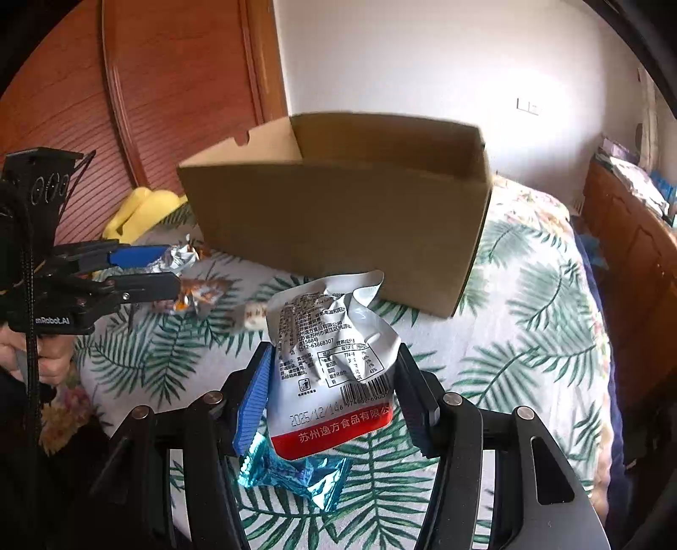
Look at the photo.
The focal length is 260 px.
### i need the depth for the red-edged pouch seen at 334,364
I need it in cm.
9.8 cm

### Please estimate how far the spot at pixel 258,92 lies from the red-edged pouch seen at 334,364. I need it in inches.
54.0 in

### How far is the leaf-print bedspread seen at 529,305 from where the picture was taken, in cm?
20.3 cm

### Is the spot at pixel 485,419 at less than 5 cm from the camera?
no

